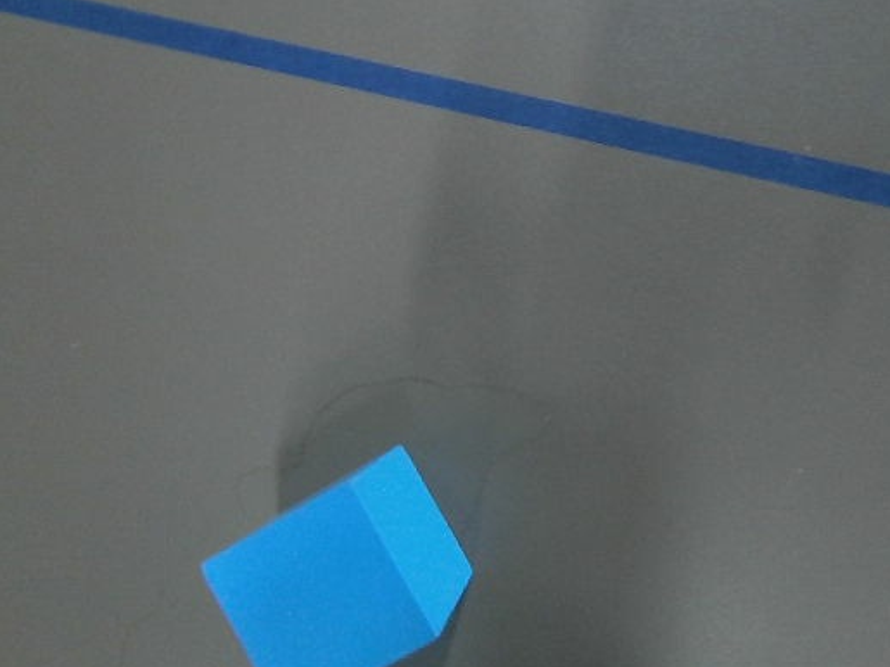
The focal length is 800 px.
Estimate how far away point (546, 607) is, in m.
0.257
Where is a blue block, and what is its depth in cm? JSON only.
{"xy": [353, 581], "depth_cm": 19.7}
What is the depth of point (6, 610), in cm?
27.7
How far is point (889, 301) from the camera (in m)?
0.245
